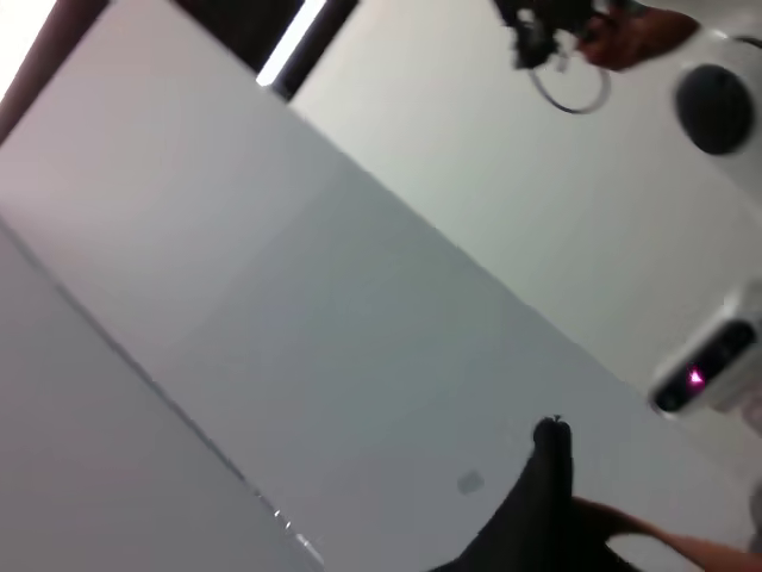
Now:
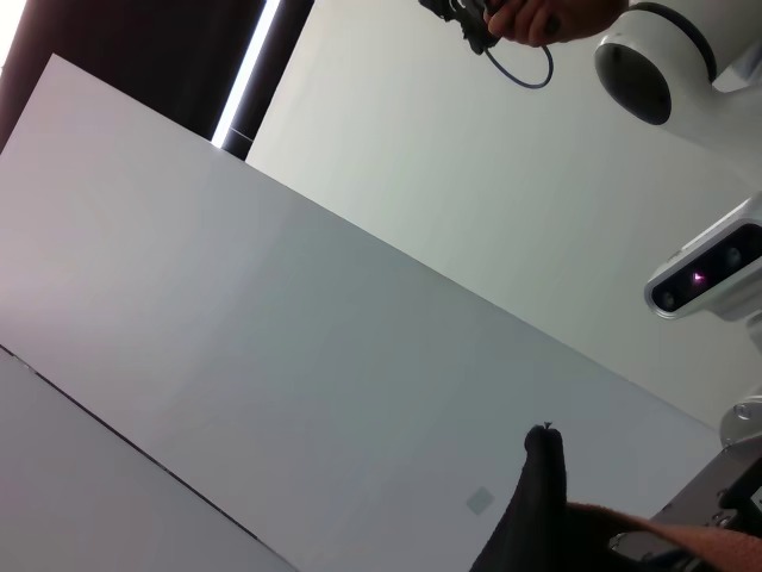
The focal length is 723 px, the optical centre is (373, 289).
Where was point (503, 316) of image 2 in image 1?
[526, 310]
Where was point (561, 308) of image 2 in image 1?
[566, 317]
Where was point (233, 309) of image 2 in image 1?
[263, 258]
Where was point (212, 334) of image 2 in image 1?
[238, 279]
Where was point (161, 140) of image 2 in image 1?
[218, 80]
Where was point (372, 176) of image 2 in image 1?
[402, 156]
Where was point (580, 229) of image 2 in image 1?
[599, 243]
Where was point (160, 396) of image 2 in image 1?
[176, 330]
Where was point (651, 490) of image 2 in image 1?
[641, 501]
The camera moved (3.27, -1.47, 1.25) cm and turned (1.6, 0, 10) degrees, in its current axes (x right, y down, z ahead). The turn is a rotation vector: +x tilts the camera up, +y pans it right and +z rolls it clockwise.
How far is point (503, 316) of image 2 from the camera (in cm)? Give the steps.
In image 1: (526, 310)
Lens distortion: small
Without the rotation = (526, 310) rotated by (-1.6, 0, -10) degrees = (529, 303)
Parallax in x = 529 − 503 = 26 px
Pixels from centre = 529 − 373 = 156 px
Depth = (focal length × move right − pixels from centre × move ahead) / parallax = (723 × 3.27 − 156 × 1.25) / 26 = (2364.21 − 195) / 26 = 2169.21 / 26 = 83.4 cm
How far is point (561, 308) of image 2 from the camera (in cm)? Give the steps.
In image 1: (566, 317)
Lens distortion: small
Without the rotation = (566, 317) rotated by (-1.6, 0, -10) degrees = (570, 303)
Parallax in x = 570 − 561 = 9 px, too small to triangulate
Estimated depth ≈ 267.1 cm
